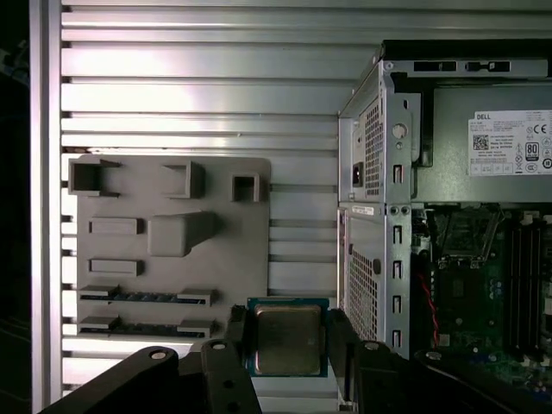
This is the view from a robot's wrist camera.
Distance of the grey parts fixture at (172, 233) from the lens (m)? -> 0.243 m
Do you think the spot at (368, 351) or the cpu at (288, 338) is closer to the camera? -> The spot at (368, 351)
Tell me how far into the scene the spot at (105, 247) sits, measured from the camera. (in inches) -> 15.1 in
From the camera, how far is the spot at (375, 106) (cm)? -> 28.1 cm
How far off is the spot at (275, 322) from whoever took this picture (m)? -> 0.153 m
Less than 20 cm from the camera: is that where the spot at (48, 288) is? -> No
